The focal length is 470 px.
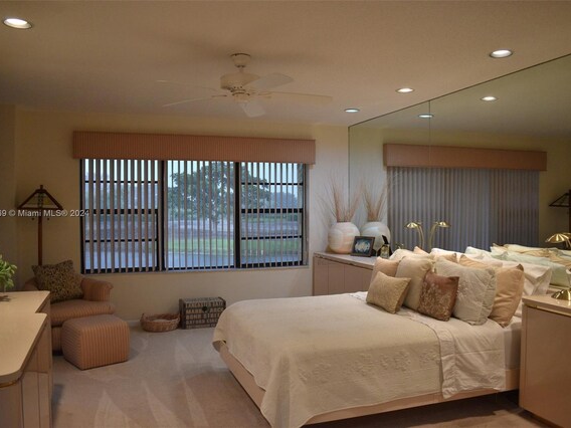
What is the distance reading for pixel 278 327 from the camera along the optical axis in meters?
3.28

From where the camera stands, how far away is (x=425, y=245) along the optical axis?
5146mm

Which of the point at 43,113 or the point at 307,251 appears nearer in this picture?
the point at 43,113

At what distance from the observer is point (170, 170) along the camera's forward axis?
19.5 feet

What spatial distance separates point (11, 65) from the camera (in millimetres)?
3750

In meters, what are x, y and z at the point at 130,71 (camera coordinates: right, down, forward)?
(-1.27, -1.16, 3.87)

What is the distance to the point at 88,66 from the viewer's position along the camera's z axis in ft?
12.3

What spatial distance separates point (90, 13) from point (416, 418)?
10.9 ft

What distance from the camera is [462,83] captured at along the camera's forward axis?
4.28 m

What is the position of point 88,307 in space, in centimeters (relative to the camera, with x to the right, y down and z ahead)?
(-192, 92, 463)

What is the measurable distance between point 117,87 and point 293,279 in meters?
3.34

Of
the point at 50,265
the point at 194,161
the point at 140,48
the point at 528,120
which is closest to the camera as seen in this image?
the point at 140,48

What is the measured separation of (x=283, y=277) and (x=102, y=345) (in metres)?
2.73

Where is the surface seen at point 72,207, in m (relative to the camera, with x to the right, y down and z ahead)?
(-2.52, -0.08, 5.60)

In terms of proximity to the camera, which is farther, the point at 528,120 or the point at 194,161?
the point at 194,161

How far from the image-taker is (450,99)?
15.2 ft

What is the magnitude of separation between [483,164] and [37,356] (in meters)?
3.92

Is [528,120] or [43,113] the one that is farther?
[43,113]

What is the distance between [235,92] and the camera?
356 centimetres

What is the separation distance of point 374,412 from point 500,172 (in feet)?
8.18

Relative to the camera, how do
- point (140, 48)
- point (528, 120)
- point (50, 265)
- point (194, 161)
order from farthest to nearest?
point (194, 161), point (50, 265), point (528, 120), point (140, 48)

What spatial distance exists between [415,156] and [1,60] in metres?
4.03

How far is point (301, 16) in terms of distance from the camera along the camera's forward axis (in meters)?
2.75
